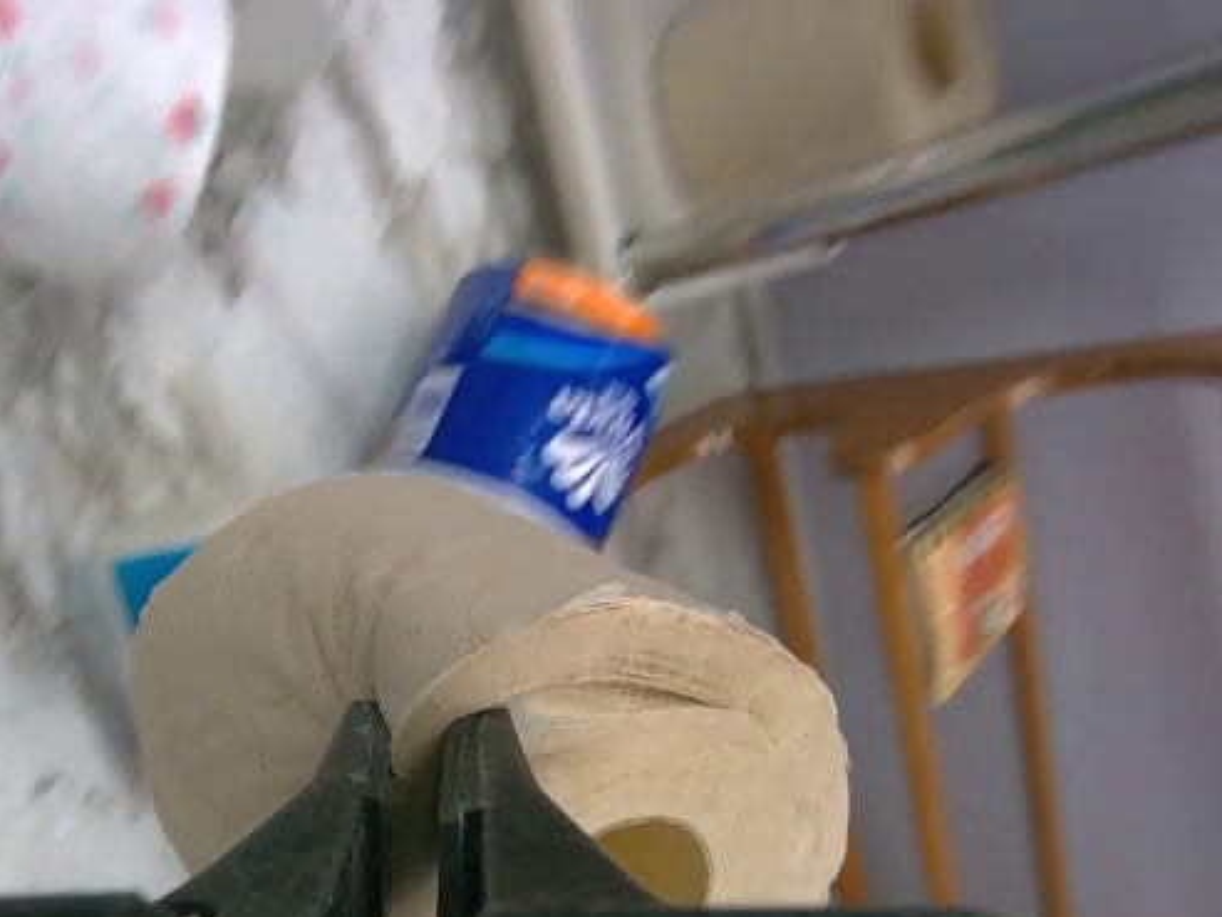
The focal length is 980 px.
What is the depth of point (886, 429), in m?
0.415
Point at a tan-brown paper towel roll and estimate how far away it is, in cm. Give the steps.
Location: (782, 92)
Opposite edges: (663, 102), (995, 102)
Apparent size = 995 - 663 = 332 px
Physical size: about 14.7 cm
Depth = focal length * physical size / apparent size = 980 * 14.7 / 332 = 43.4 cm
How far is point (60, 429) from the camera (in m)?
0.358
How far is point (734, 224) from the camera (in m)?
0.395
